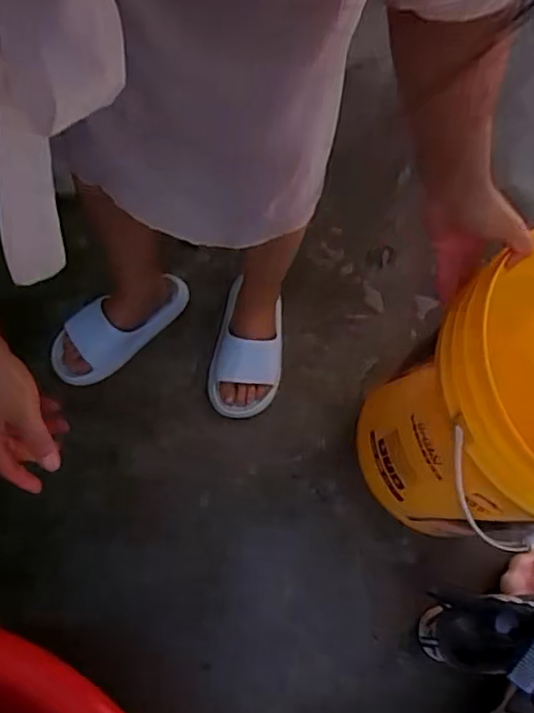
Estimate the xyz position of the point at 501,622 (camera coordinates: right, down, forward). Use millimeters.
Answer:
(313, 357, 799)

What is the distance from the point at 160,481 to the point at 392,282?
1.768ft

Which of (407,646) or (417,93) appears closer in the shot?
(417,93)

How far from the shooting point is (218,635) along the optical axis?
0.857 m

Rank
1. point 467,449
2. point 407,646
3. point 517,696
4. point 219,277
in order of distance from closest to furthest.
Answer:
point 467,449 < point 517,696 < point 407,646 < point 219,277

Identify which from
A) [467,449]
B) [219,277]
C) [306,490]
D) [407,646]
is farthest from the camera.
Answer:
[219,277]

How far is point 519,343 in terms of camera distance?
809 millimetres

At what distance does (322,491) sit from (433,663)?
298 millimetres

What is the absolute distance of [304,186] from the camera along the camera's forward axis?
2.532 ft

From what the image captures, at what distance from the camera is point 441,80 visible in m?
0.517

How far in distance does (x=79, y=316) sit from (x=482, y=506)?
2.253ft

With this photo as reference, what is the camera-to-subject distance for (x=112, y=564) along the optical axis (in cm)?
89.4

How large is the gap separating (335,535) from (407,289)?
0.458 metres

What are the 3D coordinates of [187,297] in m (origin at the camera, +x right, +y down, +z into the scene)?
(-0.137, -0.094, 1.087)

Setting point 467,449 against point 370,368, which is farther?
point 370,368

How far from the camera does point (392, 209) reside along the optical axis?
1.181 meters

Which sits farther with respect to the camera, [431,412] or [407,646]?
[407,646]

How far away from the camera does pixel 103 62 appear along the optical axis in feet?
0.842

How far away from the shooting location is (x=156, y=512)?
0.915 metres

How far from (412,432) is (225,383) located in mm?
373

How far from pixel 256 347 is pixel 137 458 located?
261 millimetres

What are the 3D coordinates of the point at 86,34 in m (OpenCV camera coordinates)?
(-0.066, -0.115, 0.245)

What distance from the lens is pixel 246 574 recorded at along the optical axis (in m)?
0.903
